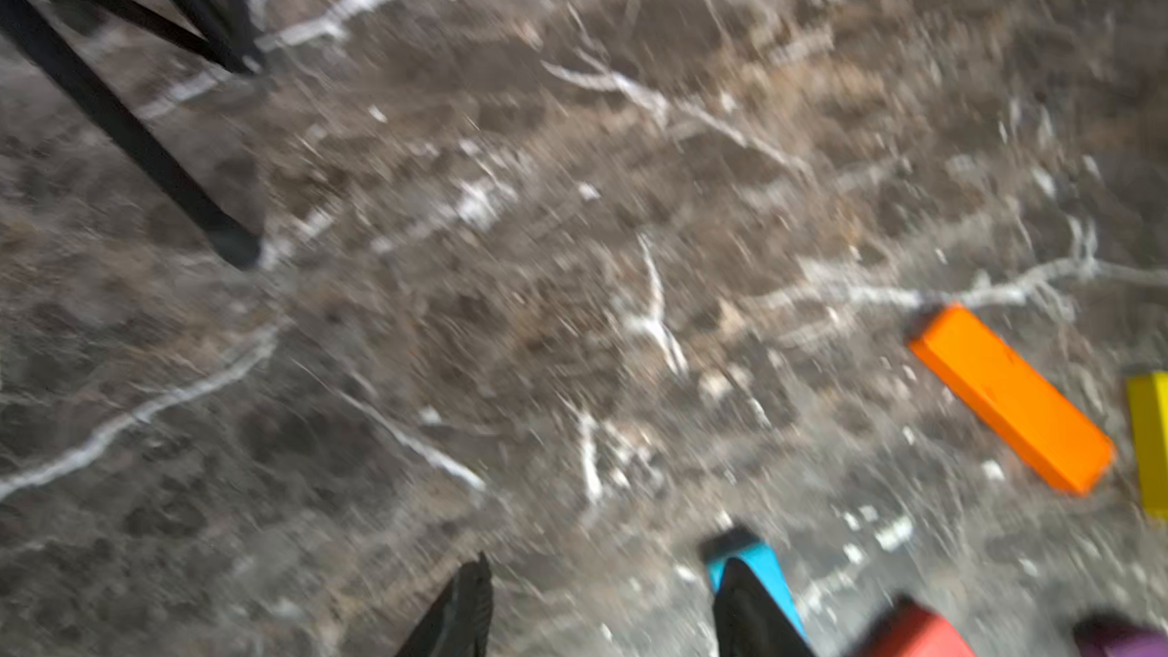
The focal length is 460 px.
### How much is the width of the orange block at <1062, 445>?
Just about 33 millimeters.

